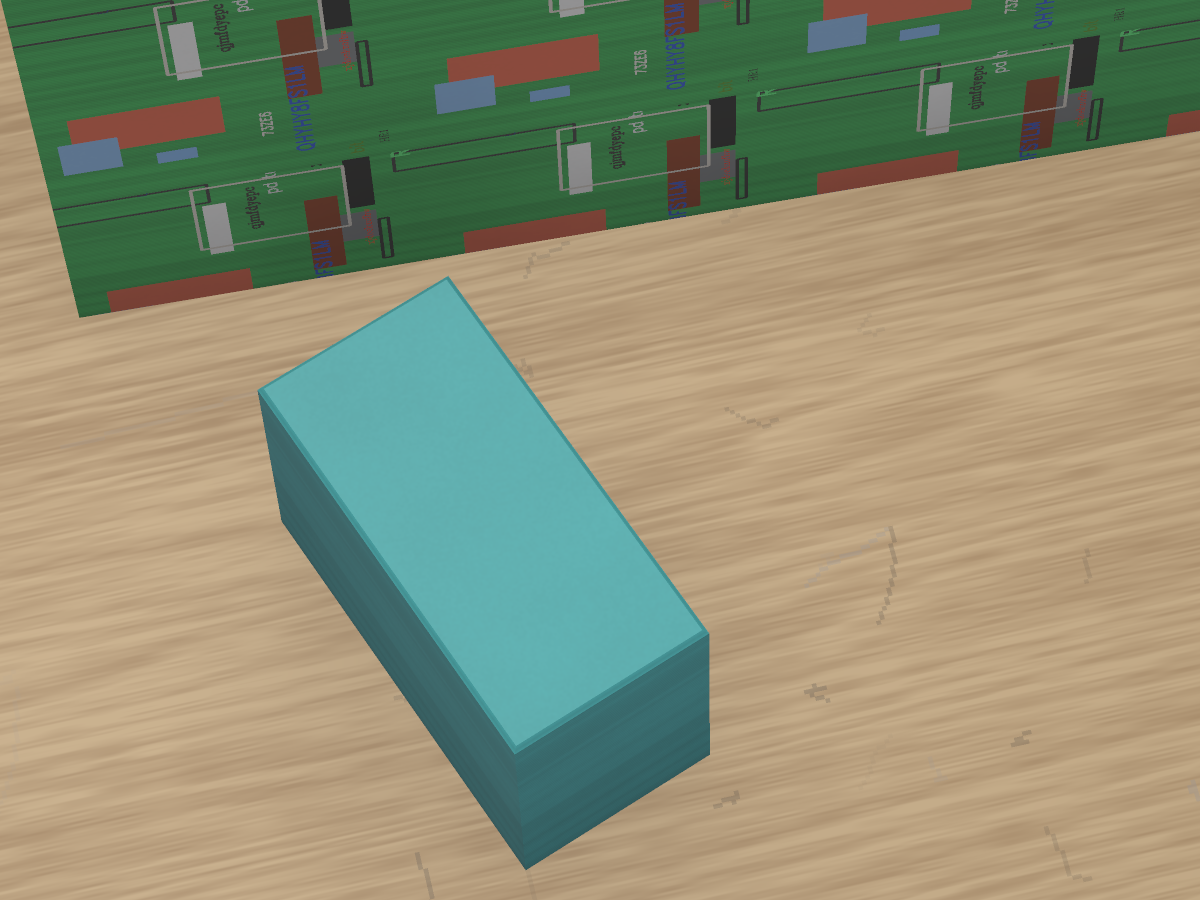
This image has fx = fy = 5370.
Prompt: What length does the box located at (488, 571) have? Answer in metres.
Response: 0.091 metres

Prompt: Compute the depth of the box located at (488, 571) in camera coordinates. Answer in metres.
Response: 0.840 metres

